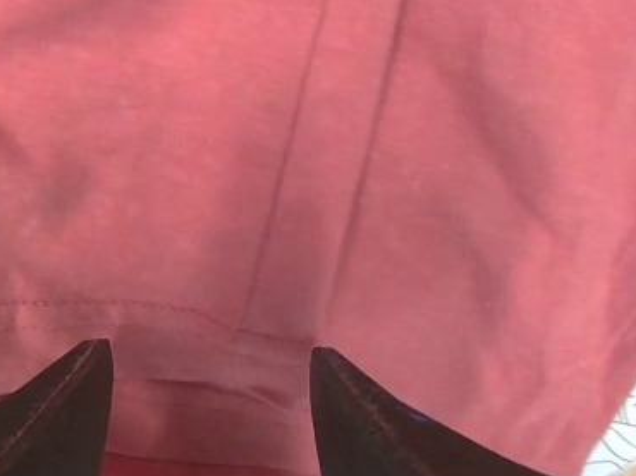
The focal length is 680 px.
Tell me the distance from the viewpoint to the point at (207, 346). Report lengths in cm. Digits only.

15.7

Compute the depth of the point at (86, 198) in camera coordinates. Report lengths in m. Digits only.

0.139

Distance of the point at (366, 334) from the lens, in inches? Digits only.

6.4

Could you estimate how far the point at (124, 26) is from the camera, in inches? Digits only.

5.0

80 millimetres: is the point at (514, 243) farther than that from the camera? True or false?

true

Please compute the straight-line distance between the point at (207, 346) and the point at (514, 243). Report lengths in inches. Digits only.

2.9

